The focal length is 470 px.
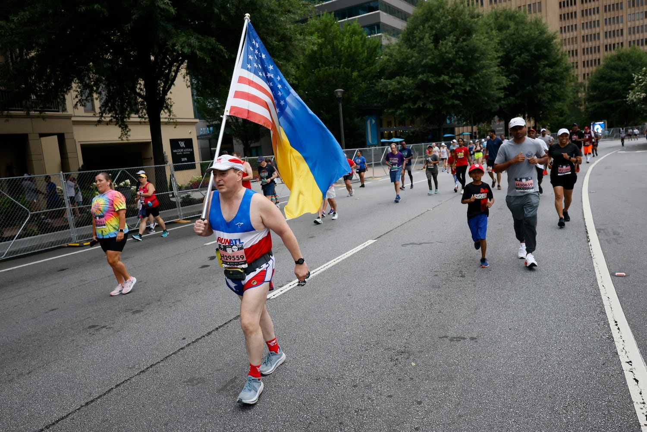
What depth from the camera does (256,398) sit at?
3479mm

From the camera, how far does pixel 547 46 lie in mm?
45875

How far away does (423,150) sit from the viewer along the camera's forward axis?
37531mm

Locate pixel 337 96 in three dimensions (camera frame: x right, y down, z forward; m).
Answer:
(0.81, -6.73, 26.45)

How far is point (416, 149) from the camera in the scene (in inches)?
1439

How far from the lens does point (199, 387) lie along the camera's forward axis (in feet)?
12.4

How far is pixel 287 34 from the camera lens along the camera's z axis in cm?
1617

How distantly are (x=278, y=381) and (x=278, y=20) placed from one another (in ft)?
45.0

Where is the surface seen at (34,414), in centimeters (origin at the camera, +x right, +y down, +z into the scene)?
(-220, 151, 357)

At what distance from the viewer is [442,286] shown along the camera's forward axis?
237 inches

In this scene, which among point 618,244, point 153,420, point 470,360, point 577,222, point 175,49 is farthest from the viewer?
point 175,49

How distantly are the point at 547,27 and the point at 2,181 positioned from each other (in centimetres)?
4962

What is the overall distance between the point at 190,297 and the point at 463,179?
11.7 metres

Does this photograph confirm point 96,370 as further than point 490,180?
No

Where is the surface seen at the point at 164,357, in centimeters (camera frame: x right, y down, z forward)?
(-149, 132, 439)

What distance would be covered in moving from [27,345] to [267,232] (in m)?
3.27

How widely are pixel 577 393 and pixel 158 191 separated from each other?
561 inches

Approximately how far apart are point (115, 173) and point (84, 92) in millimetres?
11988

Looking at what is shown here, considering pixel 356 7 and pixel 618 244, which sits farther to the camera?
pixel 356 7

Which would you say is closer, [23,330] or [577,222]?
[23,330]

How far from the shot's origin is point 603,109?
74.8m

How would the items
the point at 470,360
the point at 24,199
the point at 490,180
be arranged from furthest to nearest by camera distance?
the point at 490,180
the point at 24,199
the point at 470,360

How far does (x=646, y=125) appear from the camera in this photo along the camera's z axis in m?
51.9
